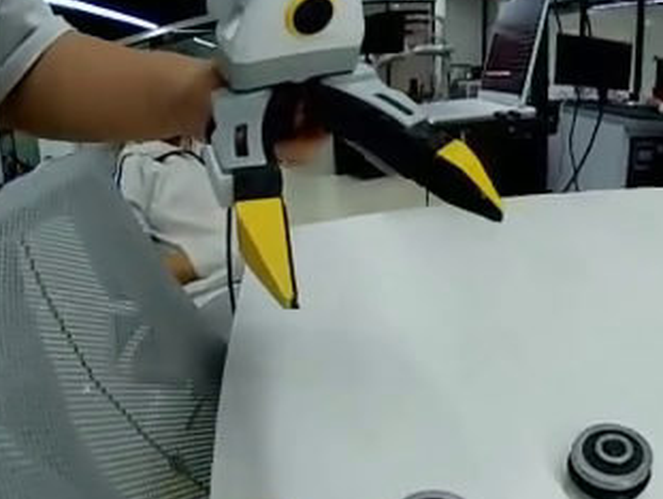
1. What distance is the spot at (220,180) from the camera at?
21.2 cm.
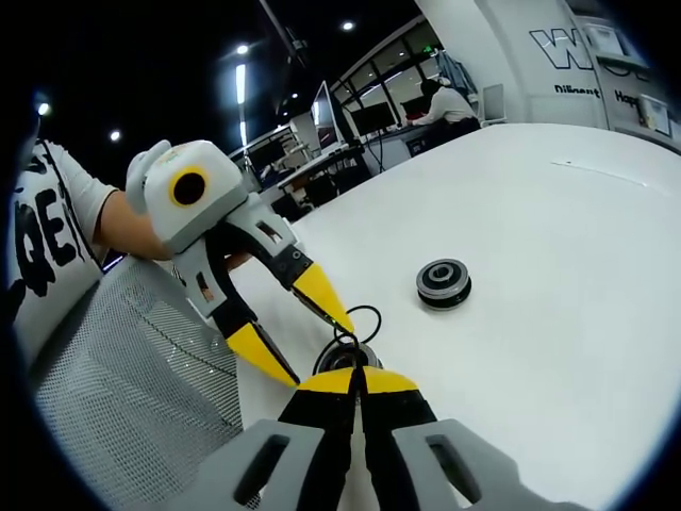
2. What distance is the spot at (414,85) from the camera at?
241.5 cm.
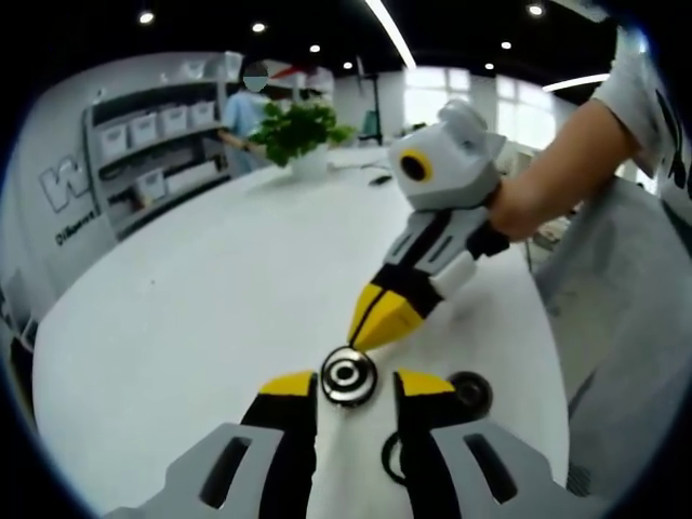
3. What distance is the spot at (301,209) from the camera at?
50.3 cm.
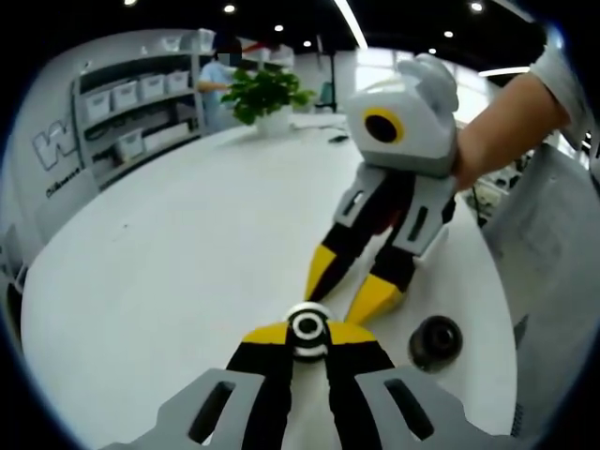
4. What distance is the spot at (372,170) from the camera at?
16.0 cm.
